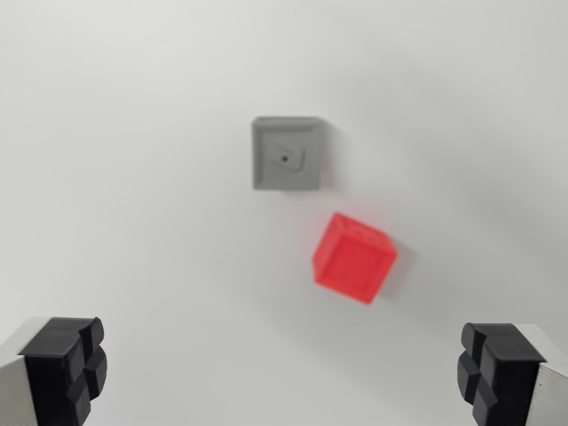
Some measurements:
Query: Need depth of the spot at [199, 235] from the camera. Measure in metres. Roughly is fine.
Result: 0.43m
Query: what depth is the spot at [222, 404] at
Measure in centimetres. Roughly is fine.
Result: 48cm
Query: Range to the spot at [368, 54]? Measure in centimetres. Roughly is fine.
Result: 39cm
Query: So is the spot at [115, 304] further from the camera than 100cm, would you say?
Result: no
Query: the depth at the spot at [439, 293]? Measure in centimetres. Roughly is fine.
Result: 45cm
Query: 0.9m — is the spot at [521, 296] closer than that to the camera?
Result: yes
